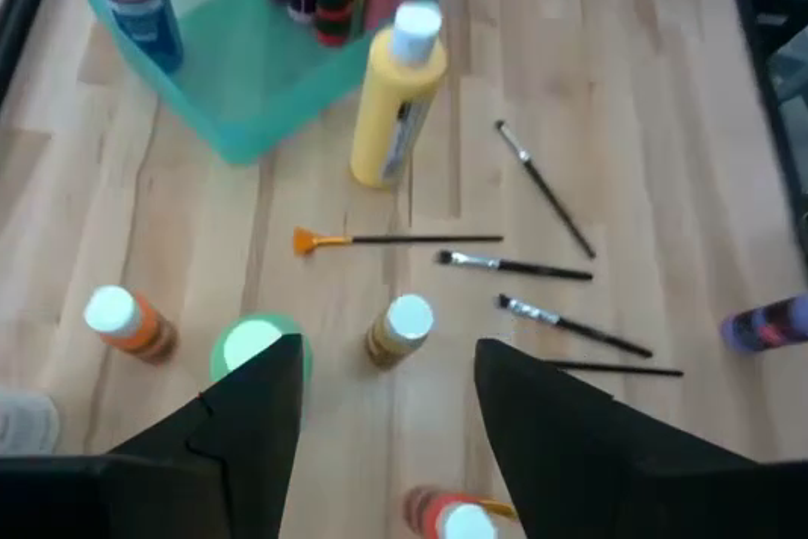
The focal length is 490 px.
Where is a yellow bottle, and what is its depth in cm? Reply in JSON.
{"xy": [407, 53], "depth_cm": 28.9}
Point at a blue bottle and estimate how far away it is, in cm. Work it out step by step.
Position in the image: (155, 21)
Edge pixels: (128, 37), (176, 21)
Span in pixels = sqrt((176 - 128)^2 + (37 - 21)^2) = 51 px
Actual span: about 4.2 cm
Depth = focal length * actual span / span in pixels = 490 * 4.2 / 51 = 40.4 cm
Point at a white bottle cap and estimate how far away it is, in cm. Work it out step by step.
Position in the image: (418, 24)
Edge pixels: (393, 29), (436, 36)
Span in pixels = sqrt((436 - 393)^2 + (36 - 29)^2) = 44 px
Actual span: about 2.5 cm
Depth = focal length * actual span / span in pixels = 490 * 2.5 / 44 = 27.8 cm
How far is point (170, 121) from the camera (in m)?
0.431
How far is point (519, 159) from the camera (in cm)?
45.1
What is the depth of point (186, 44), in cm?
45.9
